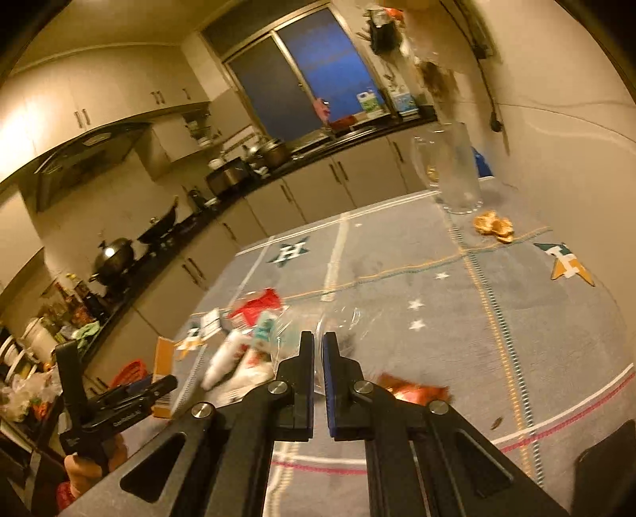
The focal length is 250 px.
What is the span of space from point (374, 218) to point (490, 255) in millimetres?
265

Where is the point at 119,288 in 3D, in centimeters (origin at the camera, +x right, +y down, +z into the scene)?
(-106.6, 7.9, 102.6)

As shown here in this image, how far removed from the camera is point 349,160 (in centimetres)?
136.6

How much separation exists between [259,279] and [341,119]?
1.773 m

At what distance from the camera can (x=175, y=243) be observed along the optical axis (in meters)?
1.159

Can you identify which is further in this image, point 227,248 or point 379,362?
point 227,248

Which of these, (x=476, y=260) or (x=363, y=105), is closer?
(x=476, y=260)

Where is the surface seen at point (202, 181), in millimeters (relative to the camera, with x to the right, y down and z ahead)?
(-1036, -869, 1994)

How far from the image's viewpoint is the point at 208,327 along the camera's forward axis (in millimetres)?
362

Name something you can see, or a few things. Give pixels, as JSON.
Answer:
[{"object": "clear wrapper", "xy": [342, 318]}]

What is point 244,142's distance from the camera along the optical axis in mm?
1926

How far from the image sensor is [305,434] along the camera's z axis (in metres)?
0.066

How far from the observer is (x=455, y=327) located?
21.3 centimetres

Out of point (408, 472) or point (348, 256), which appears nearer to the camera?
point (408, 472)

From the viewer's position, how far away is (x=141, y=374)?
38.0cm

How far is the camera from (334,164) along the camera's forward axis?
1.402 m

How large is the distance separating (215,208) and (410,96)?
157.7 centimetres

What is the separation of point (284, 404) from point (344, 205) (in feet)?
5.186
